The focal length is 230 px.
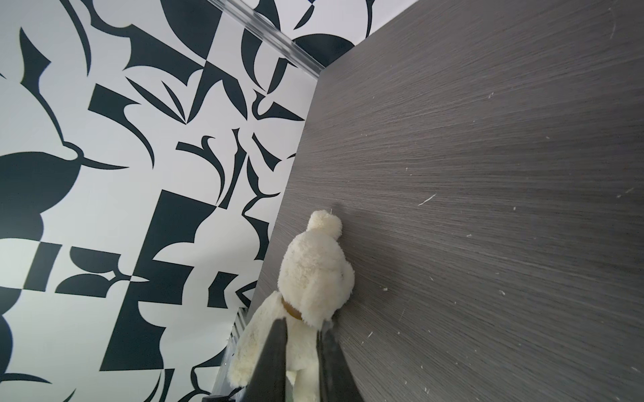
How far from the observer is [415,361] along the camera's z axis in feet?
0.772

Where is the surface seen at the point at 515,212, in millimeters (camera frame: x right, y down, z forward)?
(184, 8, 202)

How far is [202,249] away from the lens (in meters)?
0.609

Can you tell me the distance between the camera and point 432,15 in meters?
0.361

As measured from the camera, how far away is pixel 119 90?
493 millimetres

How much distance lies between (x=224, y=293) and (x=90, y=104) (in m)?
0.518

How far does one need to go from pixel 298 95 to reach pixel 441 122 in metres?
0.510

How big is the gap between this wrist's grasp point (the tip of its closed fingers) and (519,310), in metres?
0.192

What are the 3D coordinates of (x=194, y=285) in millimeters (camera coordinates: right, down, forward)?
(-313, 207, 607)

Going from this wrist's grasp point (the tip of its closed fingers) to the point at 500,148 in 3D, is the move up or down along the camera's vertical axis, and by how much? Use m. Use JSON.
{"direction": "up", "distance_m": 0.101}

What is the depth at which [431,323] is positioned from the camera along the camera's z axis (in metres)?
0.233

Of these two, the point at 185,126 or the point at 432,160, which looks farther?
the point at 185,126

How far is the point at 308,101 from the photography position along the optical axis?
723mm

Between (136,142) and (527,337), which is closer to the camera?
(527,337)

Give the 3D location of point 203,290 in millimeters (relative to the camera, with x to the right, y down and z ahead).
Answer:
(-294, 224, 620)

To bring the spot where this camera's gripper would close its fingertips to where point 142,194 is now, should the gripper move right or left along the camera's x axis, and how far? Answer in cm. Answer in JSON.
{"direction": "left", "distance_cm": 39.6}

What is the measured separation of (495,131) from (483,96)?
48 mm

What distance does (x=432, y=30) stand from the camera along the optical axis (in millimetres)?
351

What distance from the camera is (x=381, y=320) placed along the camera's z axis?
283mm

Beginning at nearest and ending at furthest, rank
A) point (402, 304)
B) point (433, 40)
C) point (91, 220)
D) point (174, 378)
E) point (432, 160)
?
point (402, 304), point (432, 160), point (433, 40), point (91, 220), point (174, 378)

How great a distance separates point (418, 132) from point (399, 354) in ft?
0.866

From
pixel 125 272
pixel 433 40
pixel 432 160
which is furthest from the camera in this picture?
pixel 125 272

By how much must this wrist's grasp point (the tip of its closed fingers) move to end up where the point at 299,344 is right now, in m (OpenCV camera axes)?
(-0.015, 0.121, 0.197)

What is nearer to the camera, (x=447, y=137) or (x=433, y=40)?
(x=447, y=137)

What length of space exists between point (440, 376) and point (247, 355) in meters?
0.247

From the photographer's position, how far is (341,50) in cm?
60.9

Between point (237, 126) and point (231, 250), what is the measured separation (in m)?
0.327
